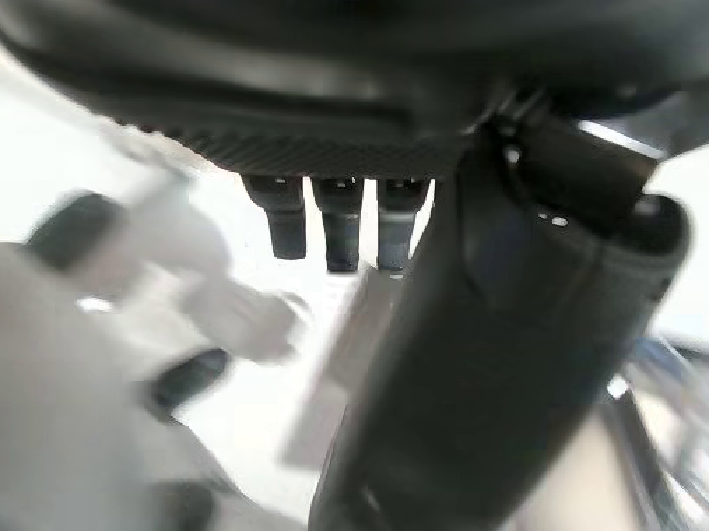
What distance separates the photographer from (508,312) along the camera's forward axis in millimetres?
58

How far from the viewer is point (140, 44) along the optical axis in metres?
0.05

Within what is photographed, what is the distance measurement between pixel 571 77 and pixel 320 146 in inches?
1.46

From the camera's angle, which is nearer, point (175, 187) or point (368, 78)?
point (368, 78)

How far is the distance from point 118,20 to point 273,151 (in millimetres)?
27

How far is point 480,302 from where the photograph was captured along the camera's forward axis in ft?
0.19

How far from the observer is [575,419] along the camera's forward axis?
6.4cm

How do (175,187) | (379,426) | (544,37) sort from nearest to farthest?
(544,37), (379,426), (175,187)

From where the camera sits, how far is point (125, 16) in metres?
0.05

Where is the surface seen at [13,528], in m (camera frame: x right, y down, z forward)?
(-0.097, 0.075, 0.122)

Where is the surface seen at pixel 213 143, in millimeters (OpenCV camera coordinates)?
(-22, -19, 73)

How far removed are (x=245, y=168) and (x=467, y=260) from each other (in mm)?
46

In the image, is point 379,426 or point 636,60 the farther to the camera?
point 379,426

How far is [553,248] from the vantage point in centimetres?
5.3

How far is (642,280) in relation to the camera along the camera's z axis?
0.173 ft

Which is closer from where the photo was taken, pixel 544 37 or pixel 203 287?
pixel 544 37

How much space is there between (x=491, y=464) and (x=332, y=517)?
1.65 inches

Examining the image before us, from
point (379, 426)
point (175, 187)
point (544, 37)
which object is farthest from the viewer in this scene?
point (175, 187)

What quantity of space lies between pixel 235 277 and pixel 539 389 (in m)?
0.81

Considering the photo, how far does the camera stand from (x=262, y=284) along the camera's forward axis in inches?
33.93

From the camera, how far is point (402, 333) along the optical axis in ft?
0.23

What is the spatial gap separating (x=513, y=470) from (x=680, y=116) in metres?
0.06

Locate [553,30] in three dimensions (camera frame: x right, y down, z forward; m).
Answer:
(0.021, -0.025, 0.046)
